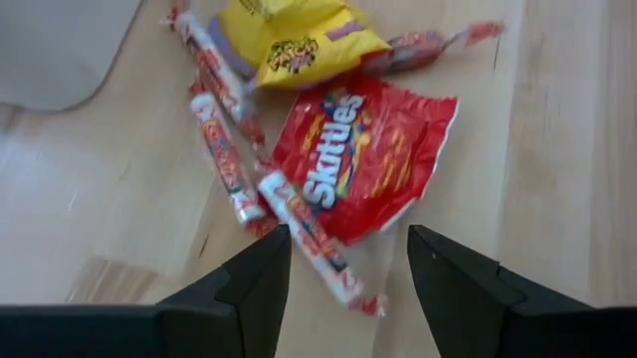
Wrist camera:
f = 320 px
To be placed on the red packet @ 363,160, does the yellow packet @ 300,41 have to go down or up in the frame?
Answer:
down
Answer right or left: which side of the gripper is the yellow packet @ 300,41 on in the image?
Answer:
left
